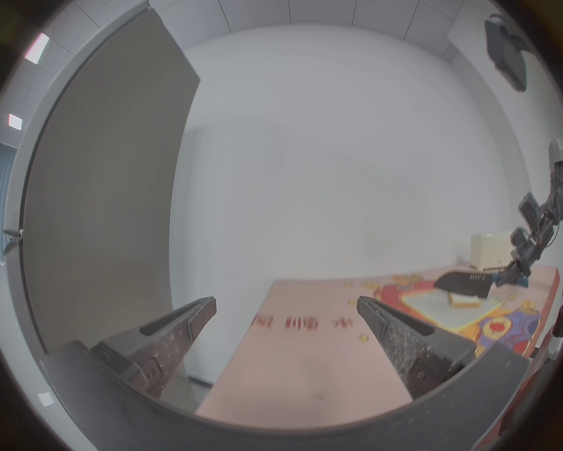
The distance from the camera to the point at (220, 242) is 52.3 centimetres.
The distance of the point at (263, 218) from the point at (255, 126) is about 36.1 centimetres.
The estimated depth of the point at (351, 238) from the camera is 49.3 centimetres.
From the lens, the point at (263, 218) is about 51.2 centimetres away.
